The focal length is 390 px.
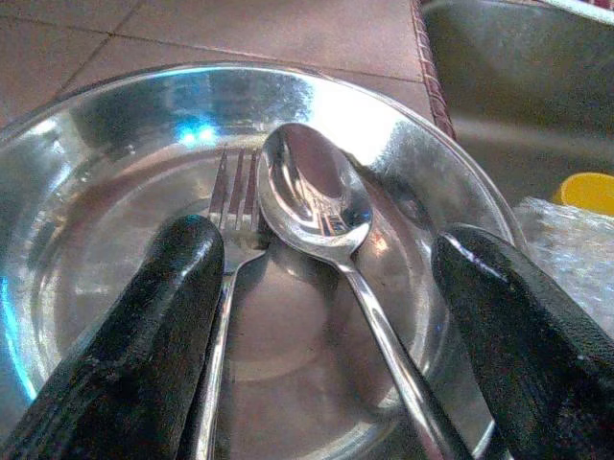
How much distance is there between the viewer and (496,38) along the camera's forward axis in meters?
0.355

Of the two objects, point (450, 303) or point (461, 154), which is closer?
point (450, 303)

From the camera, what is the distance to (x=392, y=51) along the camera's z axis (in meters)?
0.244

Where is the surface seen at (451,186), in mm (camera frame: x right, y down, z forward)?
(51, -15, 139)

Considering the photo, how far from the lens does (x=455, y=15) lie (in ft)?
1.102

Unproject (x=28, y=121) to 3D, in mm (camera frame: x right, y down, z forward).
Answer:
(-88, -34, 120)

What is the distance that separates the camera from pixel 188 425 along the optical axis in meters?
0.074

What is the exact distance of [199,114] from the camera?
153 millimetres

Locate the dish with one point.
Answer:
(105, 172)

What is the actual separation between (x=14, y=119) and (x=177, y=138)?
0.084 m

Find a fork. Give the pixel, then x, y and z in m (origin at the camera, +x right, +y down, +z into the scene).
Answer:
(231, 195), at (-0.029, -0.013, 0.146)

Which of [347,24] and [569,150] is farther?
[569,150]

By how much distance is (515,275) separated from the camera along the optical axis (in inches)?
2.89

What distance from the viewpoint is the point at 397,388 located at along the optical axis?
0.078 metres

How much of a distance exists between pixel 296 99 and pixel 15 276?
11.4 centimetres

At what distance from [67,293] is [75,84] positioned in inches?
4.83

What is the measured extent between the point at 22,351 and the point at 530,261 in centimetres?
12.7

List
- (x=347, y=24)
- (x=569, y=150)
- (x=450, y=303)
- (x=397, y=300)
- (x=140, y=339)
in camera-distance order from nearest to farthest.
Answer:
(x=140, y=339) → (x=450, y=303) → (x=397, y=300) → (x=347, y=24) → (x=569, y=150)

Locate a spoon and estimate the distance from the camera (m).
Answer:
[313, 195], 0.135 m

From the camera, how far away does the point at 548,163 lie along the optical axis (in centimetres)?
42.2
